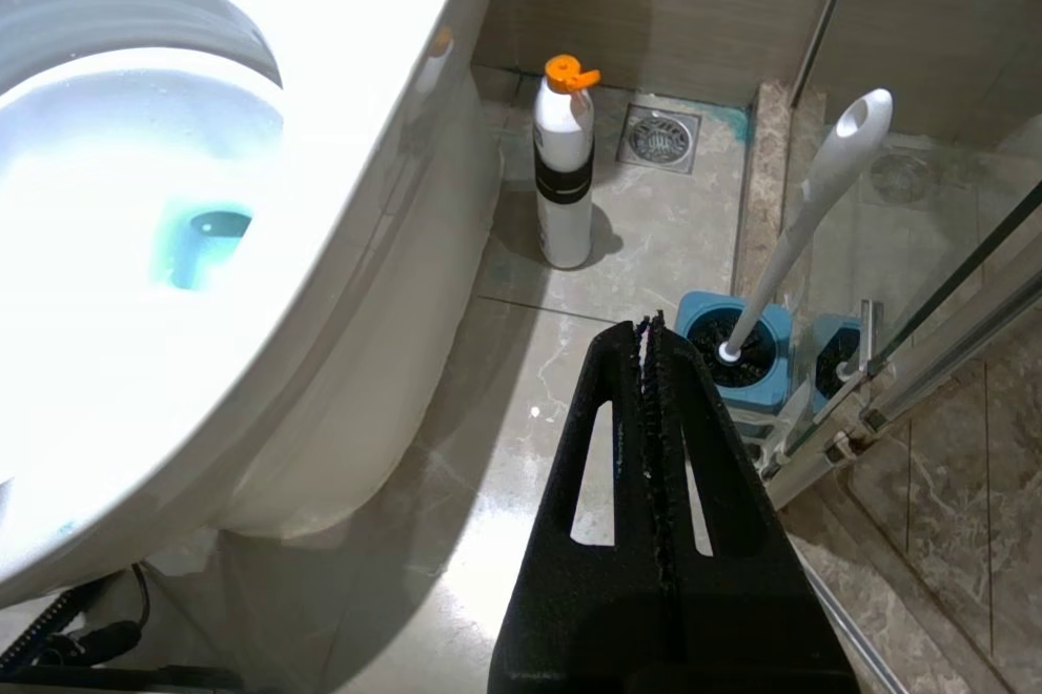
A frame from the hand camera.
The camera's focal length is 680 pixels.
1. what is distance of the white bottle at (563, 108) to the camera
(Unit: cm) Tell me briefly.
Depth: 59.8 cm.
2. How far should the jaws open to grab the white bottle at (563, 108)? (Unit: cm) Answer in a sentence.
I'd estimate 5.6 cm.
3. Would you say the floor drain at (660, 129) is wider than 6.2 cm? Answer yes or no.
yes
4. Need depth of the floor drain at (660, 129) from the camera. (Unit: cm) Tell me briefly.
Looks like 89.3 cm.
